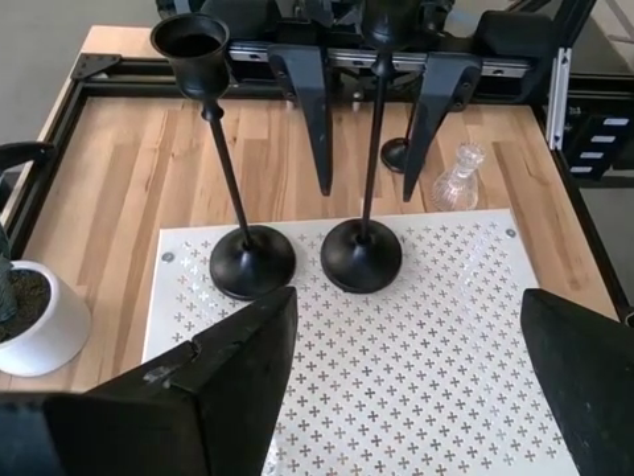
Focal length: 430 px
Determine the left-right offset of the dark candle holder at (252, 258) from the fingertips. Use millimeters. Should be 106 millimeters to the left.
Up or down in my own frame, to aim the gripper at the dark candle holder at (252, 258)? Move down.
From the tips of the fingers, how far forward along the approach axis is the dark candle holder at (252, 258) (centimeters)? About 21.4 centimeters.
